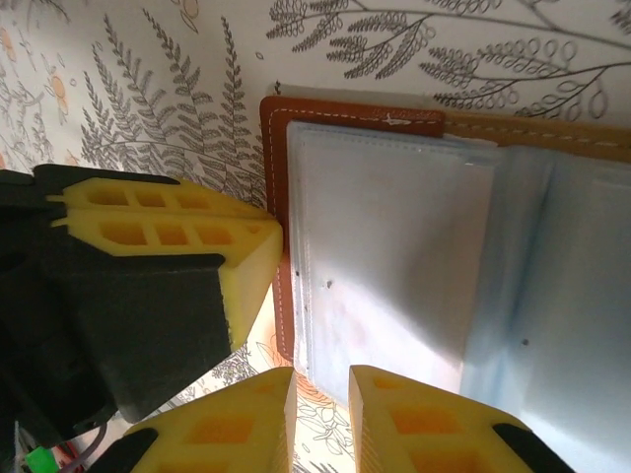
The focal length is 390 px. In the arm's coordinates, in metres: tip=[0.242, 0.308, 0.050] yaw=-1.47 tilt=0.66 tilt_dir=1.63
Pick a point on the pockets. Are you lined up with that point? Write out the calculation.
Pockets: at (394, 266)
Spot straight below the gripper: (384, 322)
Offset right in the image ≈ 0.003 m
Offset up in the image ≈ 0.020 m
Image right, in the arm's axes = (cos(yaw), sin(yaw)) = (cos(-1.47), sin(-1.47)) = (0.101, -0.995)
Image up, in the arm's axes = (-sin(yaw), cos(yaw)) = (0.995, 0.101)
Move = offset right × image right + offset up × image up = 0.003 × (0.101, -0.995) + 0.020 × (0.995, 0.101) = (0.020, -0.001) m
Target = tip + move = (0.242, 0.308) + (0.020, -0.001) = (0.262, 0.307) m
Length of the move = √(0.020² + (-0.001)²) = 0.02002 m
Lined up (within 0.02 m)? 0.02002 ≥ 0.02, so no
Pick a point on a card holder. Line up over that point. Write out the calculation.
Card holder: at (375, 116)
Spot straight below the gripper: (384, 322)
Offset right in the image ≈ -0.008 m
Offset up in the image ≈ 0.058 m
Image right, in the arm's axes = (cos(yaw), sin(yaw)) = (cos(-1.47), sin(-1.47)) = (0.101, -0.995)
Image up, in the arm's axes = (-sin(yaw), cos(yaw)) = (0.995, 0.101)
Move = offset right × image right + offset up × image up = -0.008 × (0.101, -0.995) + 0.058 × (0.995, 0.101) = (0.057, 0.014) m
Target = tip + move = (0.242, 0.308) + (0.057, 0.014) = (0.299, 0.322) m
Length of the move = √(0.057² + 0.014²) = 0.059 m
Lined up before moving (within 0.02 m)? 0.059 ≥ 0.02, so no
